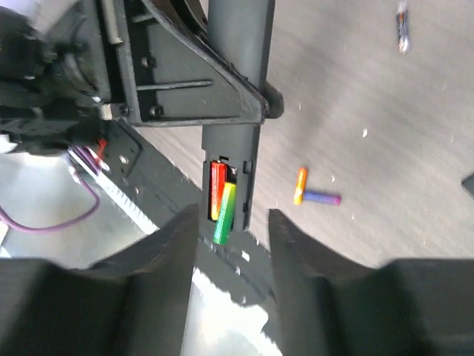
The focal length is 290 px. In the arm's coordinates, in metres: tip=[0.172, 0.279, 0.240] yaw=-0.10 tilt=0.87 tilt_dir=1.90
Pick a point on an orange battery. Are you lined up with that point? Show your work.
Orange battery: at (218, 167)
Where the gripper would land, going straight down: (317, 176)
Error right in the image ~ -0.029 m
Error up in the image ~ 0.020 m
Image right, in the arm's axes = (cos(yaw), sin(yaw)) = (cos(-0.10), sin(-0.10)) = (0.995, -0.100)
Image up, in the arm's axes = (-sin(yaw), cos(yaw)) = (0.100, 0.995)
Move = error right * image right + error up * image up = -0.029 * (0.995, -0.100) + 0.020 * (0.100, 0.995) = (-0.027, 0.023) m
New position = tip + move = (0.172, 0.279) + (-0.027, 0.023) = (0.145, 0.302) m
Length of the move = sqrt((-0.027)**2 + 0.023**2) = 0.035 m
Lined up (within 0.02 m)? 0.035 >= 0.02, so no
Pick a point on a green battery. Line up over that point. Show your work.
Green battery: at (227, 203)
Where the gripper would land, going straight down: (317, 176)
Error right in the image ~ -0.023 m
Error up in the image ~ -0.003 m
Image right, in the arm's axes = (cos(yaw), sin(yaw)) = (cos(-0.10), sin(-0.10)) = (0.995, -0.100)
Image up, in the arm's axes = (-sin(yaw), cos(yaw)) = (0.100, 0.995)
Move = error right * image right + error up * image up = -0.023 * (0.995, -0.100) + (-0.003) * (0.100, 0.995) = (-0.023, -0.001) m
New position = tip + move = (0.172, 0.279) + (-0.023, -0.001) = (0.149, 0.278) m
Length of the move = sqrt((-0.023)**2 + (-0.001)**2) = 0.023 m
Lined up before moving (within 0.02 m)? 0.023 >= 0.02, so no
